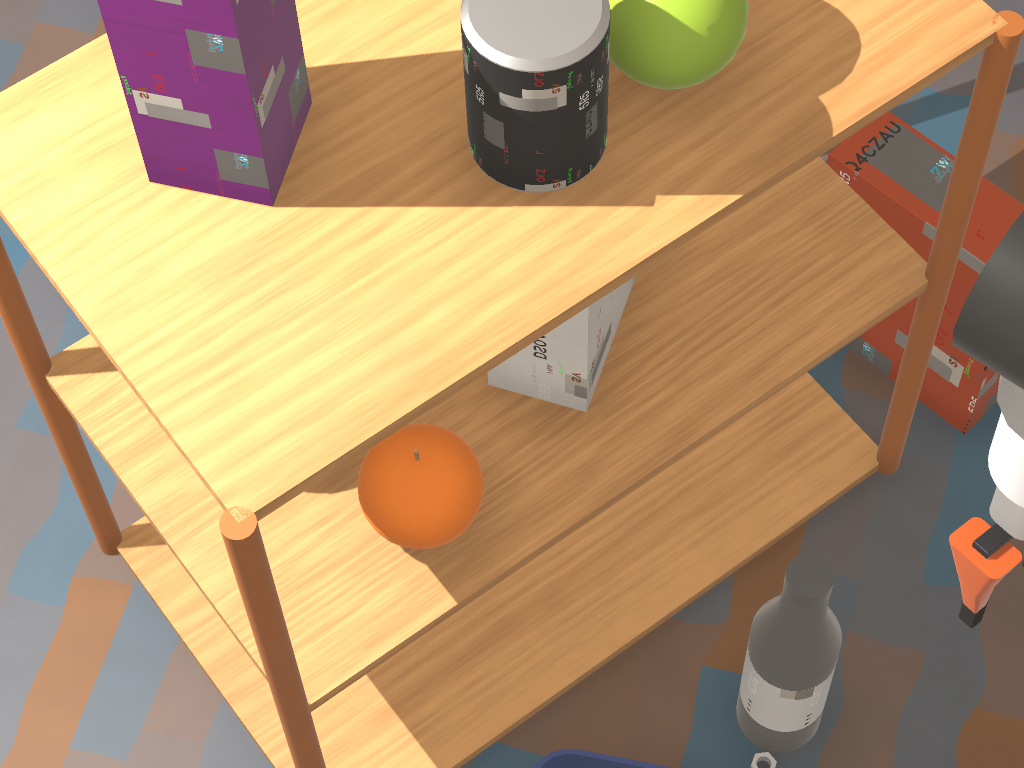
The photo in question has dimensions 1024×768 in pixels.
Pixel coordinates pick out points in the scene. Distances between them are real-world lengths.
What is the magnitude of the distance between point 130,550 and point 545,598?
311 mm

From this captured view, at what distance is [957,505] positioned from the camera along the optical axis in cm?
161.9

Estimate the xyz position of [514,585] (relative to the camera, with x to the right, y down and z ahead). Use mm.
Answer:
(2, 148, 1583)

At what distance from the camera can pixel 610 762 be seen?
1.481 meters

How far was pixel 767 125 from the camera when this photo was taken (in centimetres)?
115.7

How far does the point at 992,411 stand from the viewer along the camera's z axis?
165.9cm

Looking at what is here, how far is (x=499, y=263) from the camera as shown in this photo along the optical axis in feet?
3.663

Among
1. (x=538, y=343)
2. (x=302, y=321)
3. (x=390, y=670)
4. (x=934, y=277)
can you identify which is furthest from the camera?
(x=390, y=670)

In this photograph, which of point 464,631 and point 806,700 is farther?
point 464,631

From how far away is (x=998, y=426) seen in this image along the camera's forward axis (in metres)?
1.175

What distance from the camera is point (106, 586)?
1.601 m

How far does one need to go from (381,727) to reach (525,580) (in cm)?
15.3

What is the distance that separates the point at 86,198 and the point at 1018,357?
490 millimetres

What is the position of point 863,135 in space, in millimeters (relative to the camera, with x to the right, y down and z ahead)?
(249, -176, 1530)

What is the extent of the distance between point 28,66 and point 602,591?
0.694 meters

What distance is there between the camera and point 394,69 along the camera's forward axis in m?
1.181

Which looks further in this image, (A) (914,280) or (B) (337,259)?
(A) (914,280)

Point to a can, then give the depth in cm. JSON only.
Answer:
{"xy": [536, 89], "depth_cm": 105.7}
